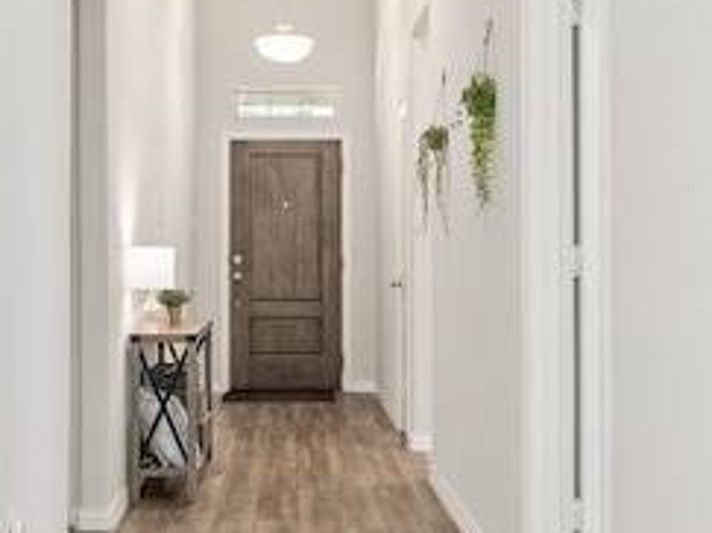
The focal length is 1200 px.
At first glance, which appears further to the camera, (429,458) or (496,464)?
(429,458)

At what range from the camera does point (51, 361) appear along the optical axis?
3527 millimetres

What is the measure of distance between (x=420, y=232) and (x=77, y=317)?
2.46 meters

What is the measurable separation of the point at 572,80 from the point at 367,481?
2847 millimetres

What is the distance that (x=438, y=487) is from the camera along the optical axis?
17.7 feet

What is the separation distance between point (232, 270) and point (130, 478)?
4185 millimetres

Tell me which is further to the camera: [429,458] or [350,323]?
[350,323]

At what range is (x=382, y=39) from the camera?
27.6 ft

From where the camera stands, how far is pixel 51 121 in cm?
357

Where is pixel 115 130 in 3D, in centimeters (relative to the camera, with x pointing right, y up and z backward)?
(-101, 57, -499)

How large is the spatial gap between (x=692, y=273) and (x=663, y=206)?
20cm

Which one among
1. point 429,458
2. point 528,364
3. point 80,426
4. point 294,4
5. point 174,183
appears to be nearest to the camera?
point 528,364

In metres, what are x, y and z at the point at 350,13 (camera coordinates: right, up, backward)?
(-0.05, 1.95, -9.32)

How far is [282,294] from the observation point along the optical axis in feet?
30.6

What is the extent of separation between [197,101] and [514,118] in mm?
5832

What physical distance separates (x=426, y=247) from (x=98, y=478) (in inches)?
110

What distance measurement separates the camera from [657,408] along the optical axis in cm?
230

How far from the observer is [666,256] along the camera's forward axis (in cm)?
224

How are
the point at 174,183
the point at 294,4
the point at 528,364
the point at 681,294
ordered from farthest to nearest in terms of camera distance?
the point at 294,4, the point at 174,183, the point at 528,364, the point at 681,294

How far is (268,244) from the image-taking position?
30.5 ft

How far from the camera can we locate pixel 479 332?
437 cm

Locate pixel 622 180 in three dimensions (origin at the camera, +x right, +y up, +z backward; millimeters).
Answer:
(550, 178, -2514)
